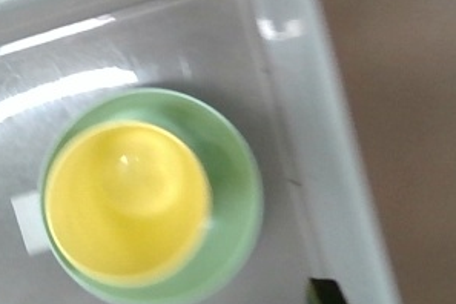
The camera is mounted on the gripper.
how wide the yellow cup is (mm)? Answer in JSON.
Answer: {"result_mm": 78}
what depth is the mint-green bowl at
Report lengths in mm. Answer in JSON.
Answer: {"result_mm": 321}
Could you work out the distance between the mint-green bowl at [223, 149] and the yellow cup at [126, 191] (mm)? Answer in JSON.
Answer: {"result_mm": 57}
